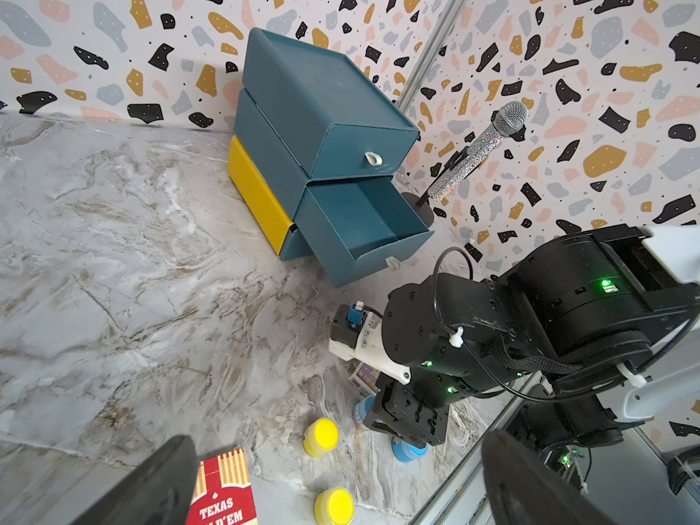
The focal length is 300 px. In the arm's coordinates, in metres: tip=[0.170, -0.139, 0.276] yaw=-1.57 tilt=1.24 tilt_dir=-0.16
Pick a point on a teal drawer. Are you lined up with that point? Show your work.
Teal drawer: at (323, 115)
Spot straight below the gripper: (222, 522)
Gap right in the image ≈ -0.004 m
Gap up in the image ≈ 0.325 m
Image right, in the arm's axes = (cos(yaw), sin(yaw)) = (cos(-1.57), sin(-1.57)) = (0.001, -1.000)
Image up, in the arm's axes = (-sin(yaw), cos(yaw)) = (1.000, 0.001)
Move = gap right × image right + gap up × image up = -0.004 × (0.001, -1.000) + 0.325 × (1.000, 0.001) = (0.325, 0.004) m
New position = tip + move = (0.170, -0.139) + (0.325, 0.004) = (0.495, -0.135) m
Distance to move = √(0.325² + 0.004²) = 0.325 m
Lined up (within 0.02 m)? 0.325 ≥ 0.02, so no
